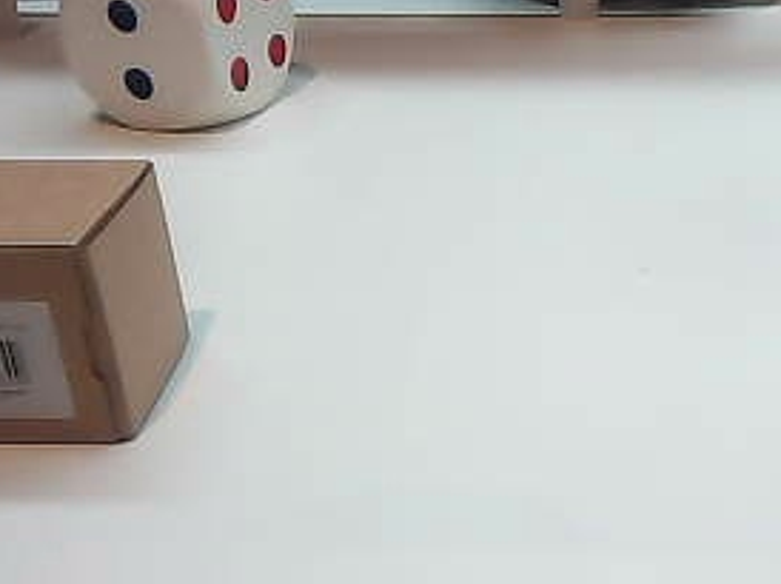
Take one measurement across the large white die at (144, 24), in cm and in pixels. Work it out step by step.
Actual span ≈ 10.6 cm
Edge pixels: (61, 24), (292, 24)
Span in the image = 292 - 61 = 231 px
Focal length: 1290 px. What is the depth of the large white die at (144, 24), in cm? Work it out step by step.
Depth = focal length * actual span / span in the image = 1290 * 10.6 / 231 = 59.2 cm
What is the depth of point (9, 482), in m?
0.381
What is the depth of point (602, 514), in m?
0.360
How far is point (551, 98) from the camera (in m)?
0.648
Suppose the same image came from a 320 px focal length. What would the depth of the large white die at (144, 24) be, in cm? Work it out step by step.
Depth = focal length * actual span / span in the image = 320 * 10.6 / 231 = 14.7 cm
